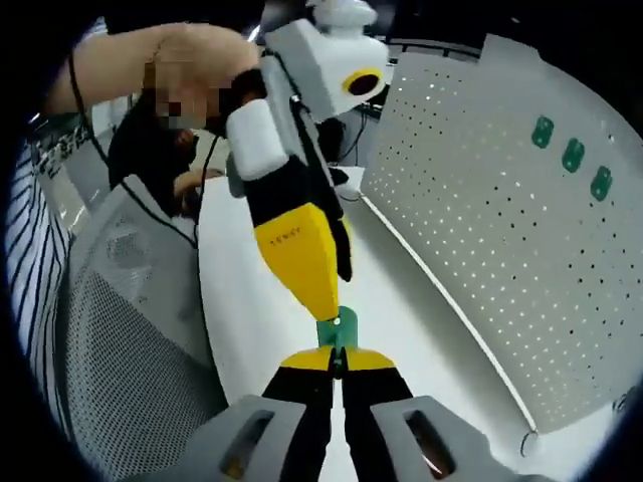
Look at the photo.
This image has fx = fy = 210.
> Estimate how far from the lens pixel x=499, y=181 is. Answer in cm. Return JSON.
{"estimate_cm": 21.6}
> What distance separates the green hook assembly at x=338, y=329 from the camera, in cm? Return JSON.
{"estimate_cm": 11.9}
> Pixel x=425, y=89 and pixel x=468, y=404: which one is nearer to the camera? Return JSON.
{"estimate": "pixel x=468, y=404"}
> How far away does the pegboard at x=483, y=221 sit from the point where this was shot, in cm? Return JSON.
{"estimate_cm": 25.4}
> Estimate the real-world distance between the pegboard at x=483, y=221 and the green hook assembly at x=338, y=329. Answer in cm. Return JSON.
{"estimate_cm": 26.9}
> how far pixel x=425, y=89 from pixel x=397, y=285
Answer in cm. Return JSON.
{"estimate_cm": 35.5}
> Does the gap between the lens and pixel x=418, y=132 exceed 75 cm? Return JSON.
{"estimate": false}
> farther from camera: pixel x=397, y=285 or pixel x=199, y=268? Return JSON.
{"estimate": "pixel x=397, y=285"}
